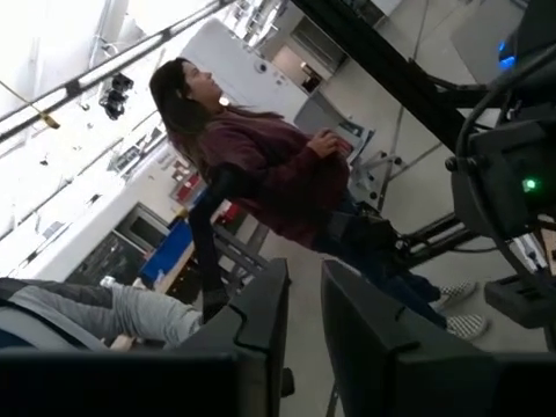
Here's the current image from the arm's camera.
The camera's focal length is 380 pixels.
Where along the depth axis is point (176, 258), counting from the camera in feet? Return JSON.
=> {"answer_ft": 10.7}
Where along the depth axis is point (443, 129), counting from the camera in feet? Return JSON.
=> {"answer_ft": 1.7}
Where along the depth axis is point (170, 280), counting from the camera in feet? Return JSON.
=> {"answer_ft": 10.4}
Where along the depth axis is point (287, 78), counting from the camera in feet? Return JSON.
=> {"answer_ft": 14.2}
